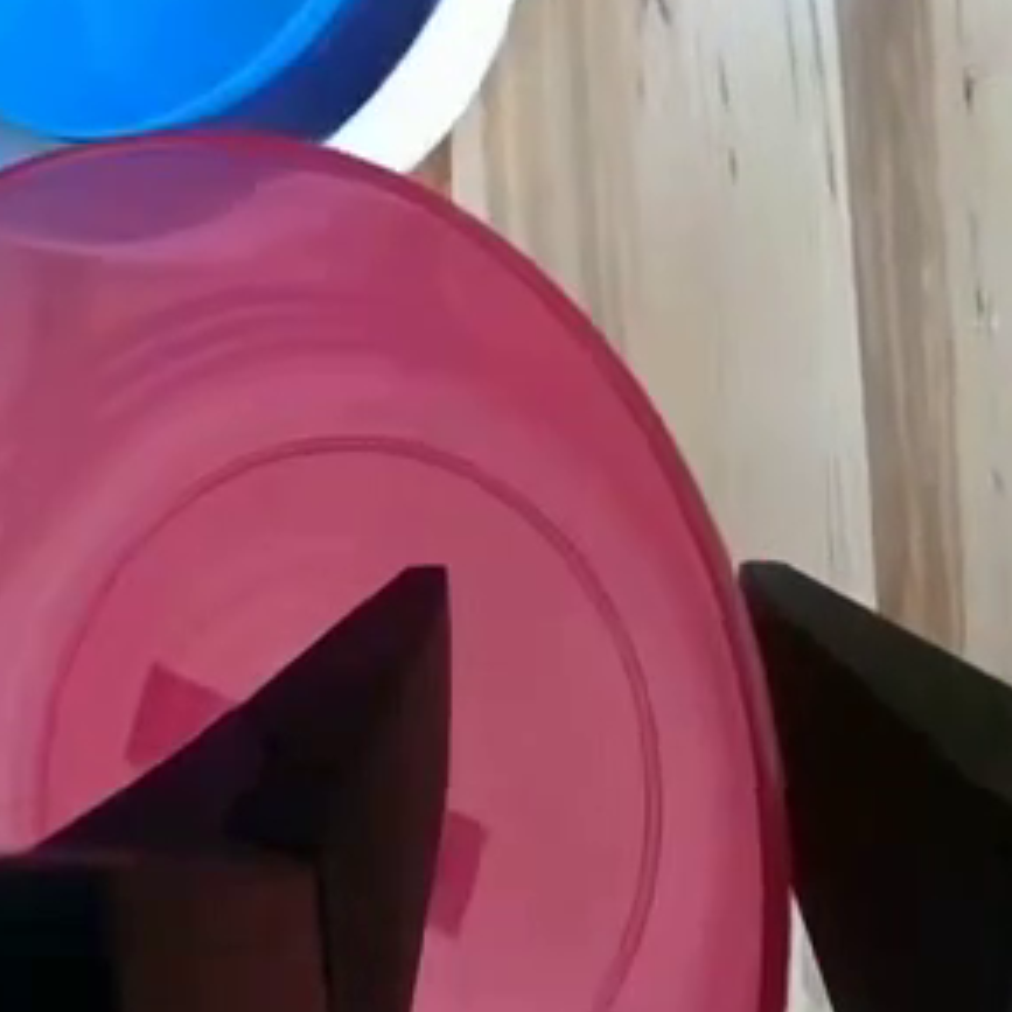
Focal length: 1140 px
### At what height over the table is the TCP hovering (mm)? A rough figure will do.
134 millimetres

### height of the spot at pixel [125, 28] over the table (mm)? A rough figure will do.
17 millimetres

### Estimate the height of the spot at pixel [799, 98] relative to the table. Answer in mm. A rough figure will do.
0 millimetres

